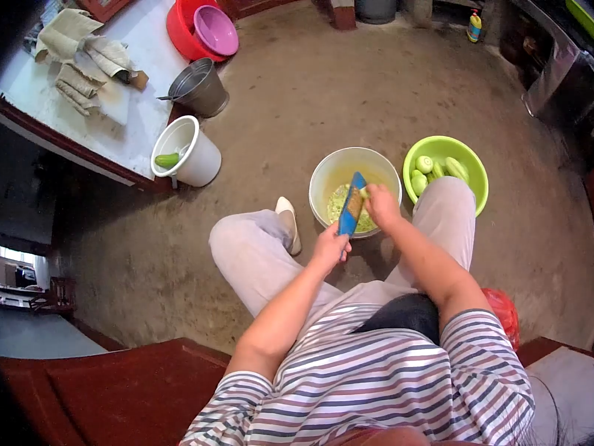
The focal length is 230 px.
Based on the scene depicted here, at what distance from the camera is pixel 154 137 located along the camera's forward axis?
908 millimetres

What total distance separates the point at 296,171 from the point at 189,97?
0.788m

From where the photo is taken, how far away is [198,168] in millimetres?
858

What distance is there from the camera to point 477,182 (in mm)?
604

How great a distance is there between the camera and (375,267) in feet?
2.615

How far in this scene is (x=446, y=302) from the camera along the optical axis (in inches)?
11.11

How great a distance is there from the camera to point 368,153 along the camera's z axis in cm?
62.7

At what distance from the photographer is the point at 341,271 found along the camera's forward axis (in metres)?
0.815

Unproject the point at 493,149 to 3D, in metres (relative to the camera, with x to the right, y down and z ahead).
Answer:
(0.868, -0.337, 0.694)

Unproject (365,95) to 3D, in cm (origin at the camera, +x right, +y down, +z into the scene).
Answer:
(32.9, -64.2, 98.0)

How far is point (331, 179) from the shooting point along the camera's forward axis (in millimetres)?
696

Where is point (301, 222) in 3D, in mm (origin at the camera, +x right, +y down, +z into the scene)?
(17, -3, 859)

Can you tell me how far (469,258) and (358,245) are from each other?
18.01 inches

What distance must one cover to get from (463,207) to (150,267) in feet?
4.702

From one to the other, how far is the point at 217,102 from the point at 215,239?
1006mm

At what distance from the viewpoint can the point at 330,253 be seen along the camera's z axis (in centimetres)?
43.6

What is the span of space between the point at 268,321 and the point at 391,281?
293 millimetres

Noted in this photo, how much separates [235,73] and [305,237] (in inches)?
50.38
